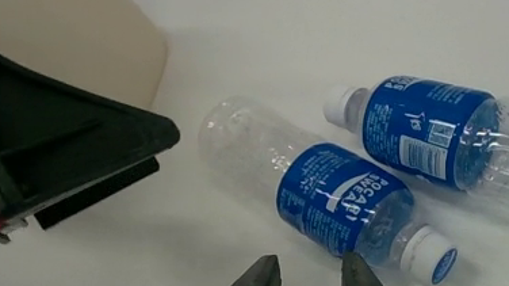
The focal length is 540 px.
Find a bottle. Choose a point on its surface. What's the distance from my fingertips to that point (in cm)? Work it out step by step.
Where the fingertips would meet: at (310, 265), depth ≈ 14.9 cm
Bottle: at (330, 193), depth ≈ 32.1 cm
Ahead = object depth − fingertip depth = 32.1 − 14.9 = 17.2 cm
Right of the fingertips ≈ 0.6 cm
Down from the fingertips ≈ -2.1 cm
Distance = √(ahead² + right² + down²) = √(17.2² + 0.6² + (-2.1)²) = 17.3 cm
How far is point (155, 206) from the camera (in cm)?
46.9
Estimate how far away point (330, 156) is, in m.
0.342
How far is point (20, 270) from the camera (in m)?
0.509
